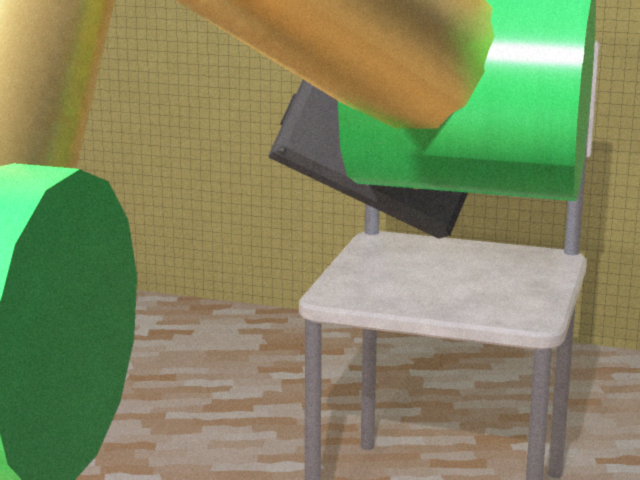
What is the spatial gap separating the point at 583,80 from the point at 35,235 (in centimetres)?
25.2

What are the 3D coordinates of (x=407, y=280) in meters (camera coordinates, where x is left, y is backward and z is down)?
(-0.151, -2.214, 0.070)

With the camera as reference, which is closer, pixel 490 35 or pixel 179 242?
pixel 490 35

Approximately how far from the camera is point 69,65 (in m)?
0.345

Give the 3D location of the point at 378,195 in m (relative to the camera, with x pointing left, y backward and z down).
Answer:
(-0.029, -0.645, -0.022)

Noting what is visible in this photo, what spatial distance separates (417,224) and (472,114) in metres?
0.185

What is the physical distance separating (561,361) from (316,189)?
97.4cm

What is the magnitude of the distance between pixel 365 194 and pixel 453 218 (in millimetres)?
47

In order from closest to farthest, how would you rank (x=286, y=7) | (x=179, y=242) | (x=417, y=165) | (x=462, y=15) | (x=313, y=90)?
1. (x=286, y=7)
2. (x=462, y=15)
3. (x=417, y=165)
4. (x=313, y=90)
5. (x=179, y=242)

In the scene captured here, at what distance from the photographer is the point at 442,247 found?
93.67 inches

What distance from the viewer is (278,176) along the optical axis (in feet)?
10.537

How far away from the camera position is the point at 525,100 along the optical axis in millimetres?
471

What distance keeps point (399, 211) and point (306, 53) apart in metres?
0.216

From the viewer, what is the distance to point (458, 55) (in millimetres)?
464

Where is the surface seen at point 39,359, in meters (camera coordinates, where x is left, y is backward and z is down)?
(0.068, -0.312, 0.029)

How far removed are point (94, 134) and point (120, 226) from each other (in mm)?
3034

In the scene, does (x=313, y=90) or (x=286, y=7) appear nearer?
(x=286, y=7)

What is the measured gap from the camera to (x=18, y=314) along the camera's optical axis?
29.9 cm

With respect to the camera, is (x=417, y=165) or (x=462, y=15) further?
(x=417, y=165)

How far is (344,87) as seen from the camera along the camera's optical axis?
46.3 centimetres

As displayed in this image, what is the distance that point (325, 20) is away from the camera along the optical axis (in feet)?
1.415

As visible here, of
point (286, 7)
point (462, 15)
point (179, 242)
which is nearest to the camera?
point (286, 7)

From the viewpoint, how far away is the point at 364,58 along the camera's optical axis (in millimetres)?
448
